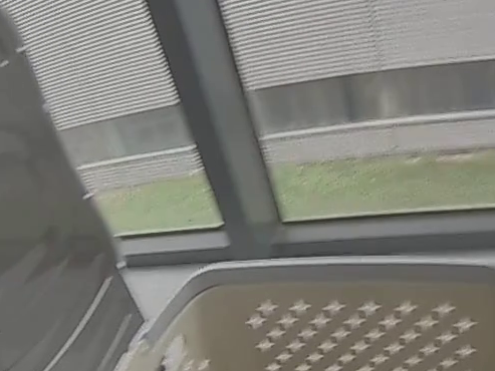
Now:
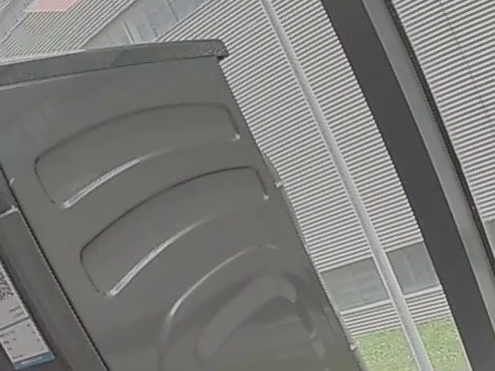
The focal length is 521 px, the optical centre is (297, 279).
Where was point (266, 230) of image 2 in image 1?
[2, 91]
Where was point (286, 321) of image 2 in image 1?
[14, 172]
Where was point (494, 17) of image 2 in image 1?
out of view
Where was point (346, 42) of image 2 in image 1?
out of view
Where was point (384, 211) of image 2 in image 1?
[162, 67]
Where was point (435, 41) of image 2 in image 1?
out of view
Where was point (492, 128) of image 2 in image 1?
[263, 2]
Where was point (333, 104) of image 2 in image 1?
out of view
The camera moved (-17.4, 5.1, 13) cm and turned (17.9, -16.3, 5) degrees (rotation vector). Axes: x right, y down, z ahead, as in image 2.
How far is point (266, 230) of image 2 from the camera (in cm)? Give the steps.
Same point in image 1: (2, 91)
Lens distortion: too large to triangulate
Depth by eye: about 62.6 cm
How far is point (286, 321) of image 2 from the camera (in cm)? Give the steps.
Same point in image 1: (14, 172)
Lens distortion: too large to triangulate
Depth by eye: about 61.0 cm
